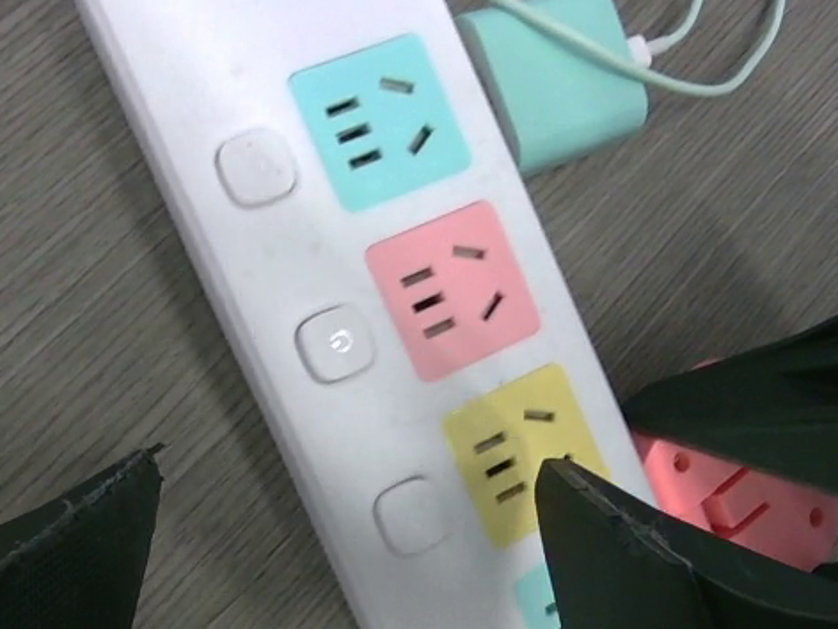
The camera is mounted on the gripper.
Aligning the TCP with the teal charger seen at x=563, y=107 requires a shift to the right.
The lateral move that lines the hand up with the power strip seen at x=309, y=114 is 9 mm left.
Counting only the direction the gripper points, the power strip seen at x=309, y=114 is ahead of the jaw tips by 55 mm.
For the fingertips to be even with the teal charger seen at x=563, y=107, the arm must advance 81 mm.
